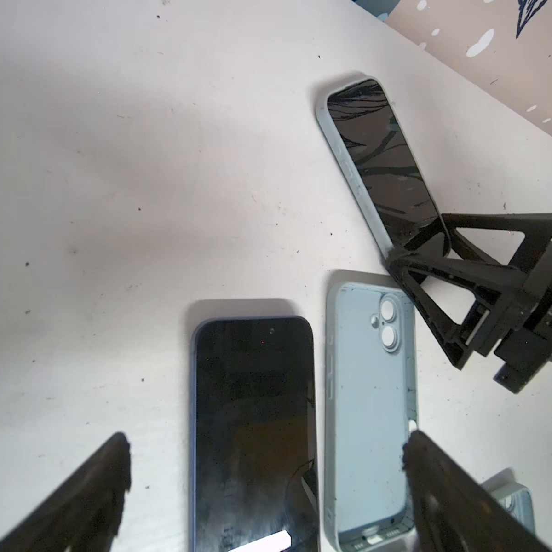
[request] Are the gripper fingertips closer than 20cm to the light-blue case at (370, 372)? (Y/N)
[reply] Y
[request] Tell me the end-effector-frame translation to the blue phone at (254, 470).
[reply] 0.5cm left, 7.0cm down and 3.8cm forward
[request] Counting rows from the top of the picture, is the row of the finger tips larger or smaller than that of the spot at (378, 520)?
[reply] smaller
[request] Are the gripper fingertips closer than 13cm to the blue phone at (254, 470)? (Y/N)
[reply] Y
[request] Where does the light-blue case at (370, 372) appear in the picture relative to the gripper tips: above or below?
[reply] above
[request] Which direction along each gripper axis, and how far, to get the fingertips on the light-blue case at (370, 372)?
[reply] 7.5cm right, 6.9cm down and 10.0cm forward
